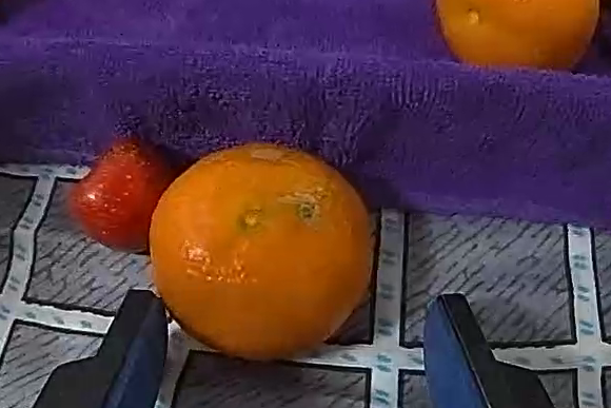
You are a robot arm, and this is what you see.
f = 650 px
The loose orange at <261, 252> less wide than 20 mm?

no

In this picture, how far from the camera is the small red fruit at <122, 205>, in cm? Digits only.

13

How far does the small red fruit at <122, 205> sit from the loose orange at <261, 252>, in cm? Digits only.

4

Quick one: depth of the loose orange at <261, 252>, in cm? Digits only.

11

